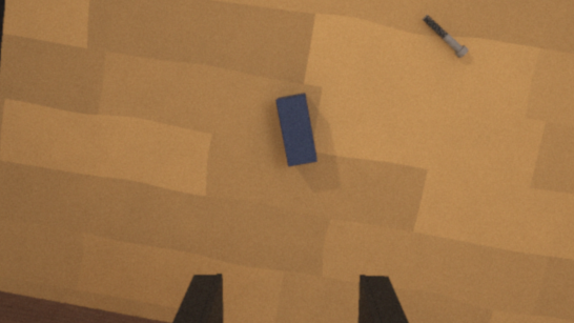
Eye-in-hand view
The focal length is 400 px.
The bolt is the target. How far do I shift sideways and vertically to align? Right: 0.117 metres, up: 0.098 metres.
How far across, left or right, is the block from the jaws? Right: 0.004 metres.
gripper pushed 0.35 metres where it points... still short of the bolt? No.
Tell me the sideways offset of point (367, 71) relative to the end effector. Right: 0.060 metres.
